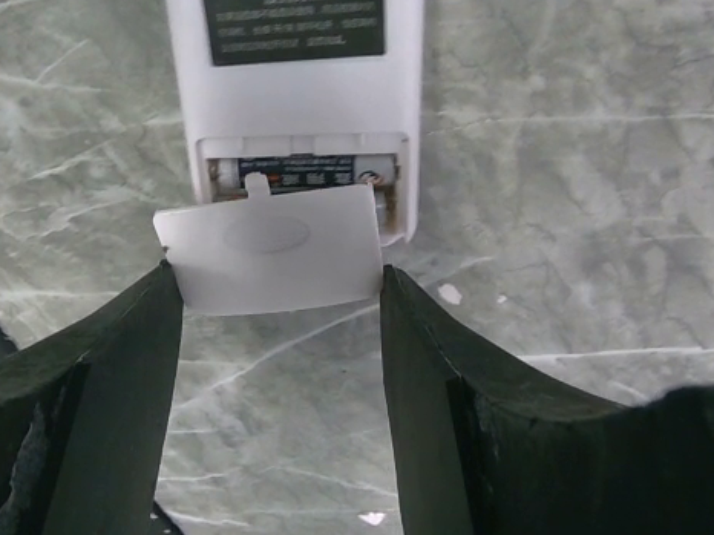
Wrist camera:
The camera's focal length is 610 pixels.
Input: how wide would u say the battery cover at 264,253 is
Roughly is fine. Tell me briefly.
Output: Close to 3 centimeters.
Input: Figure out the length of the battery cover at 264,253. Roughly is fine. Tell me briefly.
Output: Best guess, 5 centimeters.
